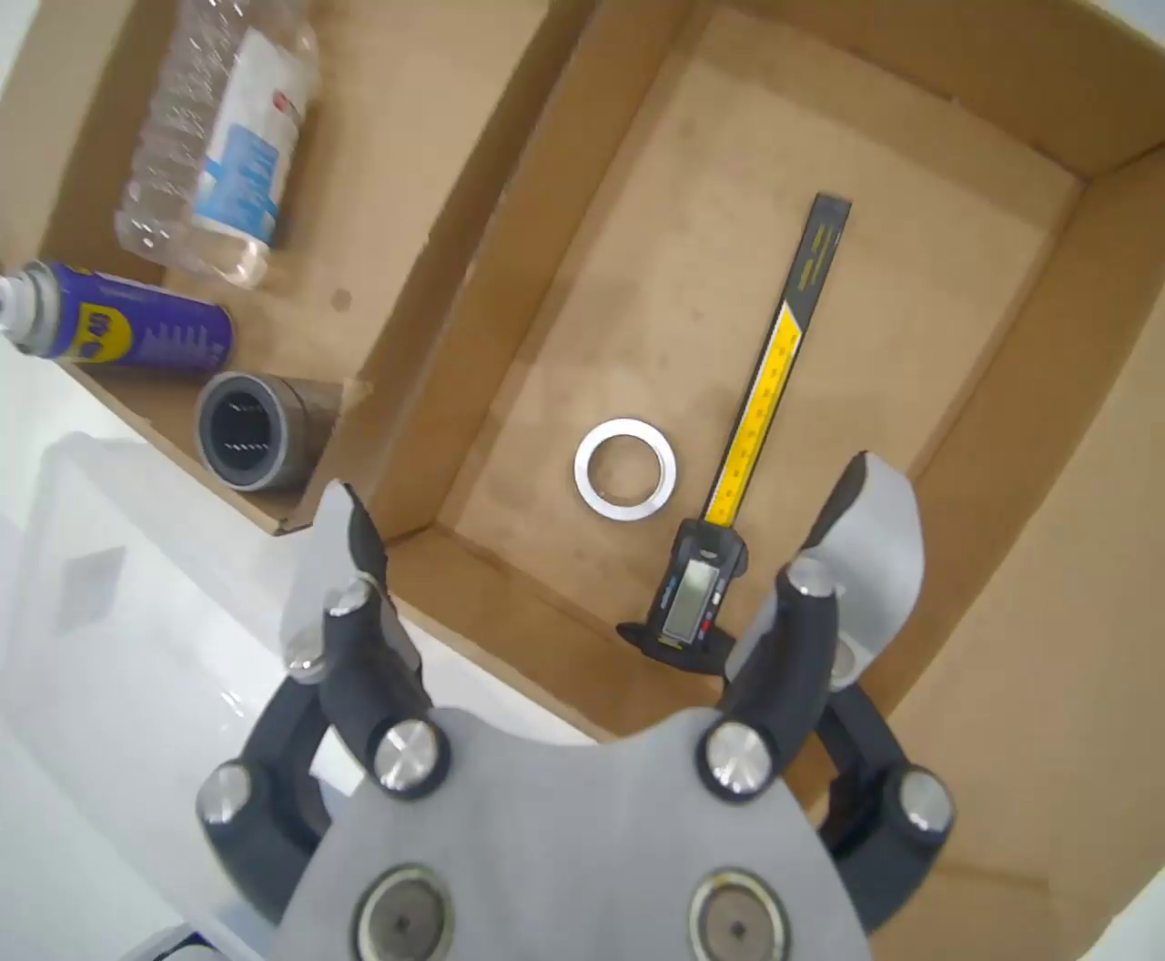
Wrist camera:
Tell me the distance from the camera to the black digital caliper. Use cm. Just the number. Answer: 20.2
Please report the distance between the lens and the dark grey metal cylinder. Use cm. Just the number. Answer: 19.4
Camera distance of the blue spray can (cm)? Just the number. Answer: 20.1
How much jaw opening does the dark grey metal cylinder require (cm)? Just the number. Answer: 5.8
